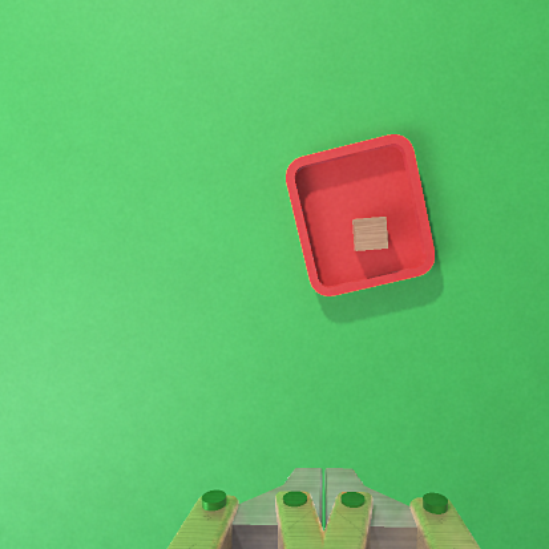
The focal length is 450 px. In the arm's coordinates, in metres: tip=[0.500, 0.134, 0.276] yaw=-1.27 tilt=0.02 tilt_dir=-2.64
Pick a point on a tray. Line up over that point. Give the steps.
Tray: at (358, 193)
Where the gripper would land: (322, 303)
Error right in the image ≈ 0.031 m
Error up in the image ≈ 0.097 m
Image right, in the arm's axes = (cos(yaw), sin(yaw)) = (cos(-1.27), sin(-1.27)) = (0.296, -0.955)
Image up, in the arm's axes = (-sin(yaw), cos(yaw)) = (0.955, 0.296)
Move = error right · image right + error up · image up = 0.031 · (0.296, -0.955) + 0.097 · (0.955, 0.296) = (0.102, -0.001) m
Target = tip + move = (0.500, 0.134) + (0.102, -0.001) = (0.602, 0.133) m
Length of the move = √(0.102² + (-0.001)²) = 0.102 m
Lined up already (within 0.02 m)? 0.102 ≥ 0.02, so no
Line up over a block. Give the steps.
Block: at (370, 233)
Where the gripper would land: (322, 303)
Error right in the image ≈ 0.039 m
Error up in the image ≈ 0.062 m
Image right, in the arm's axes = (cos(yaw), sin(yaw)) = (cos(-1.27), sin(-1.27)) = (0.296, -0.955)
Image up, in the arm's axes = (-sin(yaw), cos(yaw)) = (0.955, 0.296)
Move = error right · image right + error up · image up = 0.039 · (0.296, -0.955) + 0.062 · (0.955, 0.296) = (0.071, -0.019) m
Target = tip + move = (0.500, 0.134) + (0.071, -0.019) = (0.571, 0.115) m
Length of the move = √(0.071² + (-0.019)²) = 0.073 m
Lined up already (within 0.02 m)? 0.073 ≥ 0.02, so no
